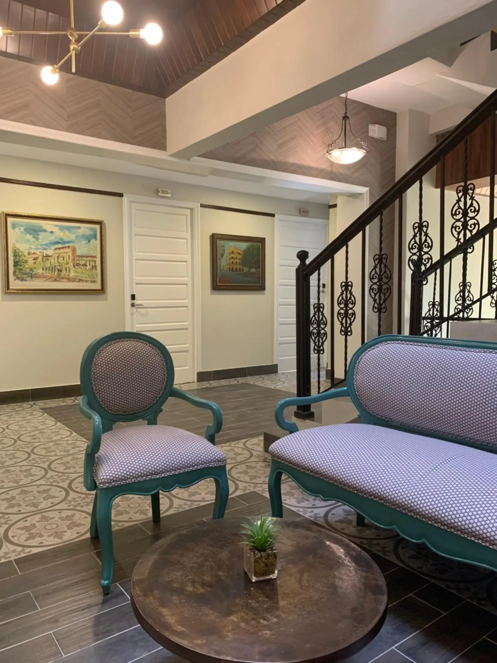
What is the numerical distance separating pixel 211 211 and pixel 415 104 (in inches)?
111

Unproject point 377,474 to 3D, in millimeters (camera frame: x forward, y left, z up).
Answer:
(1785, -486, -536)

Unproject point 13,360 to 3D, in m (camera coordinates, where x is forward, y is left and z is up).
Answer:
(5.25, 2.59, -0.32)

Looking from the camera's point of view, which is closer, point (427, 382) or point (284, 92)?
point (427, 382)

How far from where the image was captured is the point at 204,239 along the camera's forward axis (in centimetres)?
649

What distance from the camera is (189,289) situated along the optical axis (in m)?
6.44

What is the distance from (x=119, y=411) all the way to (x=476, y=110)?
2.52 m

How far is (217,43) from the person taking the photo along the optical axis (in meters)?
3.49

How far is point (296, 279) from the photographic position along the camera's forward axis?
3525mm

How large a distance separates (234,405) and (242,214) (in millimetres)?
2944

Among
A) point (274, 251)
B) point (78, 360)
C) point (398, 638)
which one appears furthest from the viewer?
point (274, 251)

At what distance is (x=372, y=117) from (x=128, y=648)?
545cm

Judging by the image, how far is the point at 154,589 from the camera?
125 centimetres

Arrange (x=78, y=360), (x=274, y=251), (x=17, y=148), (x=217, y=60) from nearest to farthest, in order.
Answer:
(x=217, y=60), (x=17, y=148), (x=78, y=360), (x=274, y=251)

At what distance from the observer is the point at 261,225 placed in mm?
6988

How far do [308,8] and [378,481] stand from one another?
274 cm

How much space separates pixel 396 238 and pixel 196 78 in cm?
301

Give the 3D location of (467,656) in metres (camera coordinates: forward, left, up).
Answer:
(1.51, -0.70, -1.03)

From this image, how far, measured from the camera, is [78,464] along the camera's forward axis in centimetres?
337

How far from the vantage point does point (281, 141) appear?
15.6 ft

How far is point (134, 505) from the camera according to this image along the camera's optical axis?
2723mm

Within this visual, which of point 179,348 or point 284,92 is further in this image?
point 179,348

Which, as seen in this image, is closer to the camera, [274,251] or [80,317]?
[80,317]
